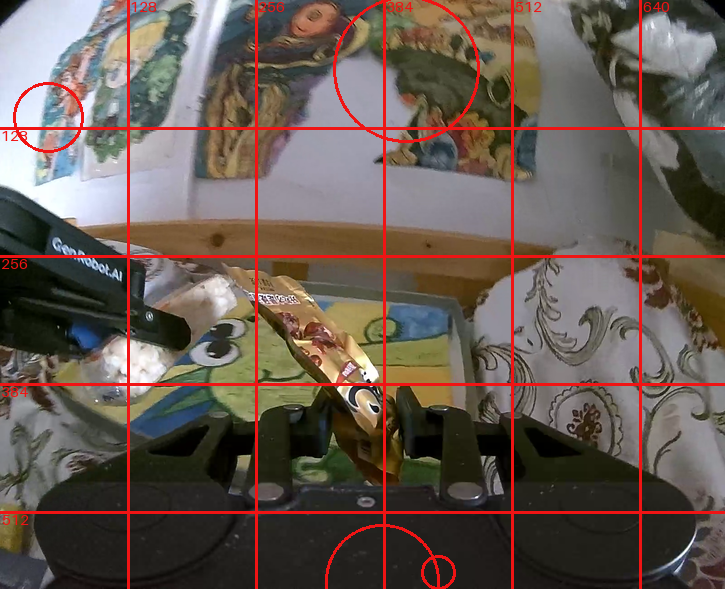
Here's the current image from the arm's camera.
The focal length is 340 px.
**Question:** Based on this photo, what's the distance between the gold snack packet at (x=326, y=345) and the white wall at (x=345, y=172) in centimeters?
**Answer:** Roughly 39 centimetres

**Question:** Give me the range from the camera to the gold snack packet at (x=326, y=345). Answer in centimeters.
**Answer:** Roughly 12 centimetres

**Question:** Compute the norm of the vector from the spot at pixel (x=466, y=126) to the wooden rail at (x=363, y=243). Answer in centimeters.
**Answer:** Roughly 23 centimetres

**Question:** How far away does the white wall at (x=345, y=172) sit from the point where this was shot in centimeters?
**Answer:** Roughly 45 centimetres

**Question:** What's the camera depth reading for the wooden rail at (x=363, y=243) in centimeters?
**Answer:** Roughly 42 centimetres

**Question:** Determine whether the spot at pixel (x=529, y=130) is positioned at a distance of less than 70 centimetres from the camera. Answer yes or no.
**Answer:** Yes

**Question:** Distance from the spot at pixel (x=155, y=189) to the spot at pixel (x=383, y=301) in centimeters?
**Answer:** Roughly 44 centimetres

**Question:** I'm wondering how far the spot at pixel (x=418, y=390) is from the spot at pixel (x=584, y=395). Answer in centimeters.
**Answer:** Roughly 14 centimetres

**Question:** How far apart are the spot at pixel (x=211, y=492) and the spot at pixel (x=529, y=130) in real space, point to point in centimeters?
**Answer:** Roughly 54 centimetres

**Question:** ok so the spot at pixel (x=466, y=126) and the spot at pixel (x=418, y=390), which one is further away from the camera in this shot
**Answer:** The spot at pixel (x=466, y=126)

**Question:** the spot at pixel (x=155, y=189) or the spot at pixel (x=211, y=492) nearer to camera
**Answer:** The spot at pixel (x=211, y=492)

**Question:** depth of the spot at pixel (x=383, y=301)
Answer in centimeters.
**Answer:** Roughly 39 centimetres

